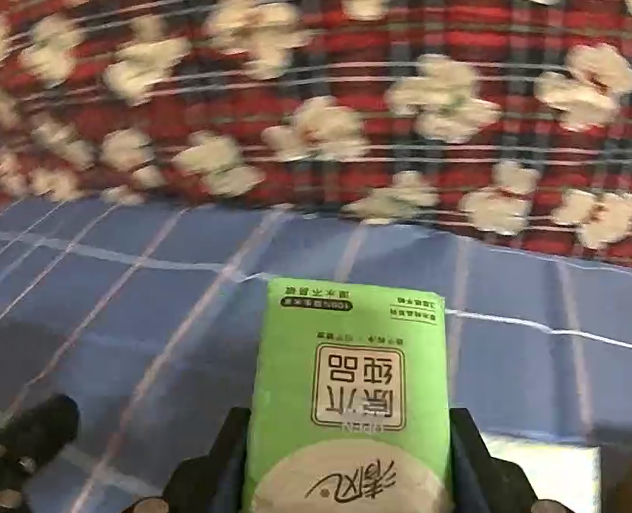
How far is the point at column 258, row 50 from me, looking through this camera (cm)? 32.9
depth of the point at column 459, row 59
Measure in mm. 301
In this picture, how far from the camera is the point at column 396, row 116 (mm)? 341
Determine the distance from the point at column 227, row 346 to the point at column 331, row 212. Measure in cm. 16.5
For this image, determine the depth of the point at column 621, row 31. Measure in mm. 252
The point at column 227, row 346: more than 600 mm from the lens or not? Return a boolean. False
